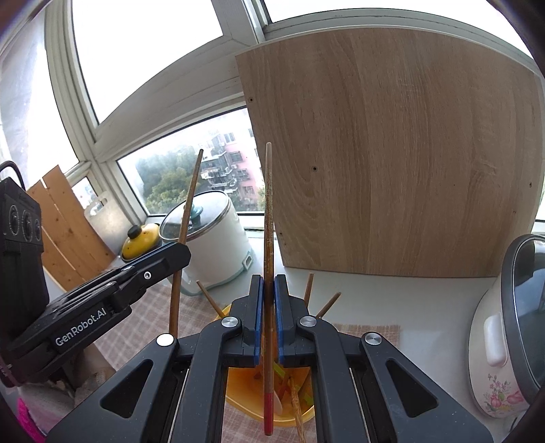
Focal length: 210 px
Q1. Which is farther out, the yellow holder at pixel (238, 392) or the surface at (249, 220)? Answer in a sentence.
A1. That's the surface at (249, 220).

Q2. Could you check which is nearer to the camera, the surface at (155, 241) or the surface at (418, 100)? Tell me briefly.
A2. The surface at (418, 100), I think.

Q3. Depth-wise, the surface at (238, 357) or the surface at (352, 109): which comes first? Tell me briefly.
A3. The surface at (238, 357), I think.

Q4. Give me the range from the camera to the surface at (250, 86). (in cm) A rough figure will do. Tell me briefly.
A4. 26 cm or so.

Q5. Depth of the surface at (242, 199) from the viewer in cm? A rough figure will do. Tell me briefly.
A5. Depth: 57 cm.

